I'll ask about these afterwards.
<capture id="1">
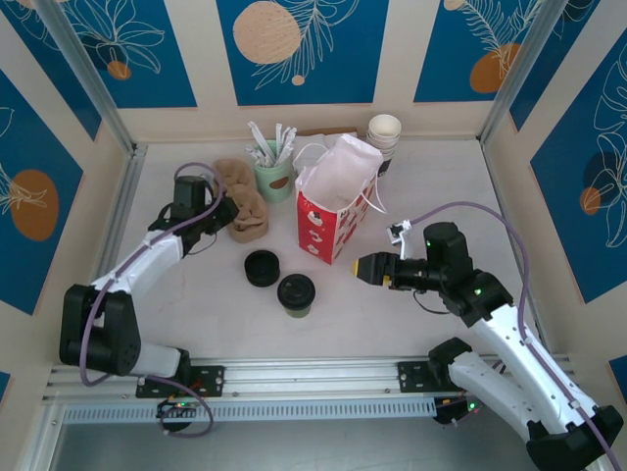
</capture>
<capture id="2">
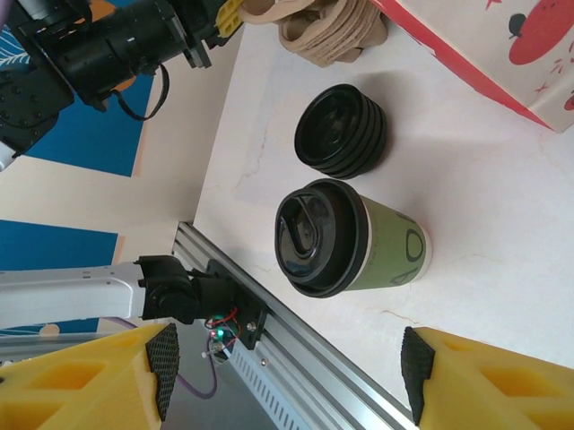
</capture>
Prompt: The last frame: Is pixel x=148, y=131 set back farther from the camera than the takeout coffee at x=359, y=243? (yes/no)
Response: Yes

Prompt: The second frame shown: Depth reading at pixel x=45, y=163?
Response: Pixel x=45, y=163 sits about 642 mm away.

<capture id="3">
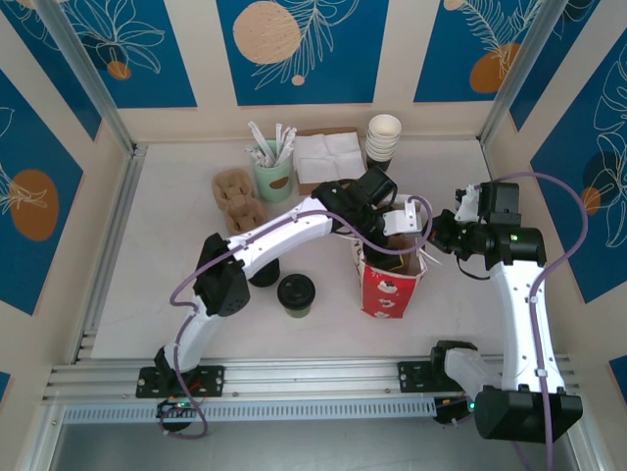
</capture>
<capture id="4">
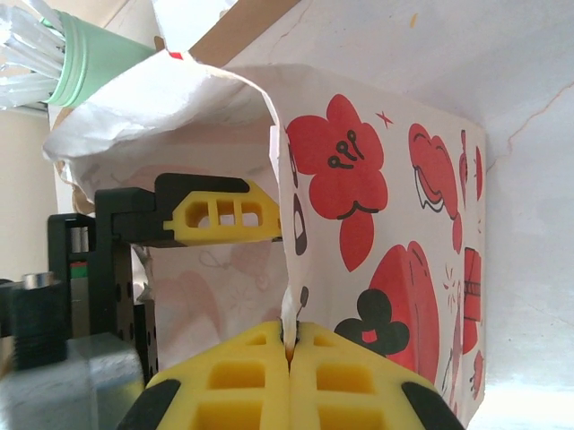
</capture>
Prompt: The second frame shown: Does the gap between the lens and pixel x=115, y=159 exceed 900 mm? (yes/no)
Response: No

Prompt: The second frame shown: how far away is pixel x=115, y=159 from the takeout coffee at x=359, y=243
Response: About 627 mm apart.

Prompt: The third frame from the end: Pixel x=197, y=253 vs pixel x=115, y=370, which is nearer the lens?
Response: Pixel x=115, y=370 is in front.

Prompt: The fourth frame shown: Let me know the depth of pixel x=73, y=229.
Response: 129 mm, roughly.

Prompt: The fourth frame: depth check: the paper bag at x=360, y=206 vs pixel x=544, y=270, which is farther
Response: Pixel x=544, y=270 is the farther one.

